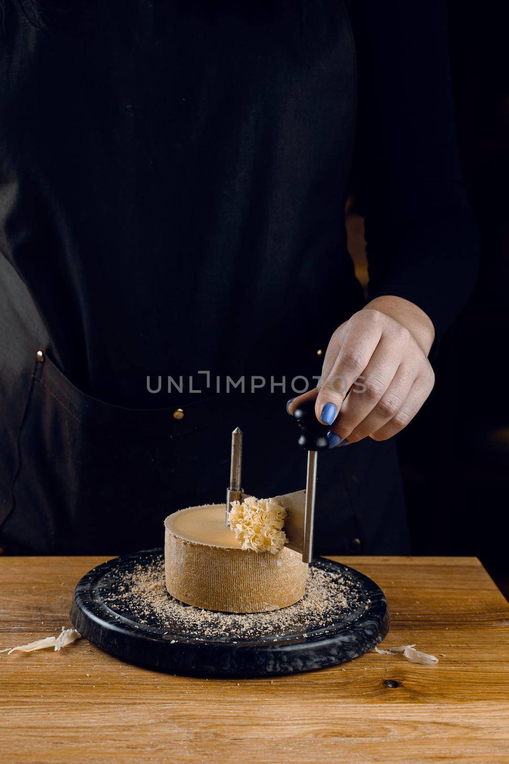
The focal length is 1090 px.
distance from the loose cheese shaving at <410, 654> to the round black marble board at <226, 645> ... 0.13 metres
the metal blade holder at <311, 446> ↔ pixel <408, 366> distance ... 0.12 metres
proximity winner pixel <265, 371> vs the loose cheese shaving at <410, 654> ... the loose cheese shaving at <410, 654>
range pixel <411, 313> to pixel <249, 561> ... 0.26 metres
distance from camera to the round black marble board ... 0.72 metres
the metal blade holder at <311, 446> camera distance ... 0.77 metres
